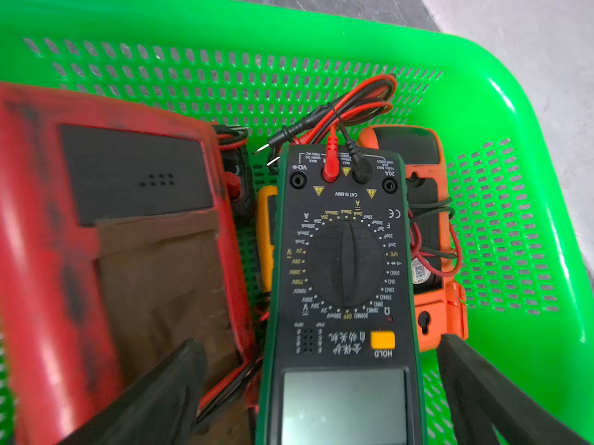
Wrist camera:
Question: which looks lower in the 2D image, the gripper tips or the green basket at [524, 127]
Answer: The gripper tips are lower in the 2D image.

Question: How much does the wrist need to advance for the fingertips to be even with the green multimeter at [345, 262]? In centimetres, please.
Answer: 4.8 cm.

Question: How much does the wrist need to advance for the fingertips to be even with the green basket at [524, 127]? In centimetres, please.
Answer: 13.8 cm.

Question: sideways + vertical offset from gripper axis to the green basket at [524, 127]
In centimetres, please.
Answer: It's 15.7 cm to the right and 5.6 cm up in the gripper's frame.

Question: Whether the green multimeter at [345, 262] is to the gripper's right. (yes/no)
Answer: yes

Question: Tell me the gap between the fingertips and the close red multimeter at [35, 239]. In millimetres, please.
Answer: Looks like 100 mm.

